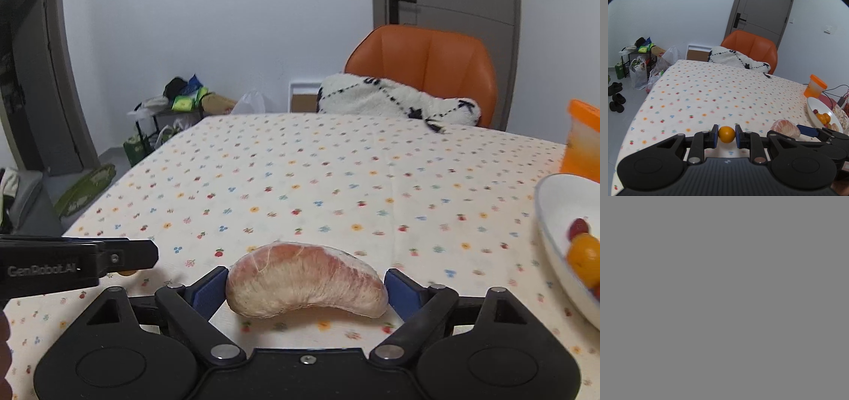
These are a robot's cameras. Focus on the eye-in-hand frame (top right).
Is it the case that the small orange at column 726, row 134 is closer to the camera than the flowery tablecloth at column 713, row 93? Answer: Yes
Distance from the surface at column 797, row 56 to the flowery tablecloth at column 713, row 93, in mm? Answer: Roughly 1373 millimetres
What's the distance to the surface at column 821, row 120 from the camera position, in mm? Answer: Roughly 243 millimetres
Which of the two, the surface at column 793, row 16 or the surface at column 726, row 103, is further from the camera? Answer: The surface at column 793, row 16
